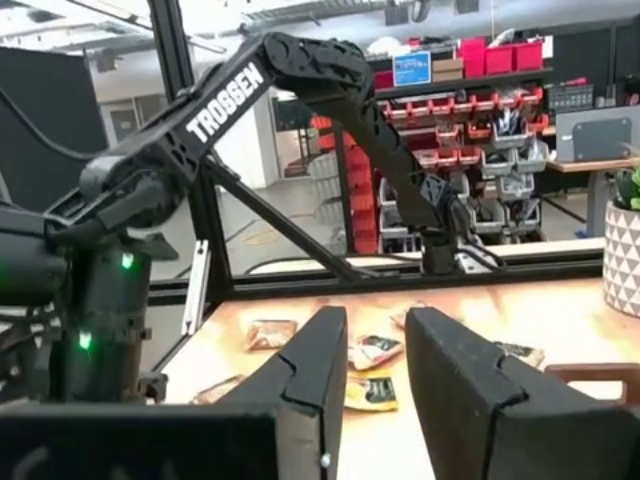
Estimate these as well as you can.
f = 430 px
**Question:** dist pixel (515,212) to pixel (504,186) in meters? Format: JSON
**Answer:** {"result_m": 0.16}

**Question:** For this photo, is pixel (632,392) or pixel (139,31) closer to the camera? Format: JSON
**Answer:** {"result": "pixel (632,392)"}

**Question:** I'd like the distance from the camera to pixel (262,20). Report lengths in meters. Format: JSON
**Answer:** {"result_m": 4.39}

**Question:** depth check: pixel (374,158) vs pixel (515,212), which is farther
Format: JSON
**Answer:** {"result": "pixel (515,212)"}

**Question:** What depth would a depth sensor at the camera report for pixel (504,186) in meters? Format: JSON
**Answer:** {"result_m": 2.00}

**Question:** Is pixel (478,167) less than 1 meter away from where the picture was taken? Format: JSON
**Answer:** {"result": false}

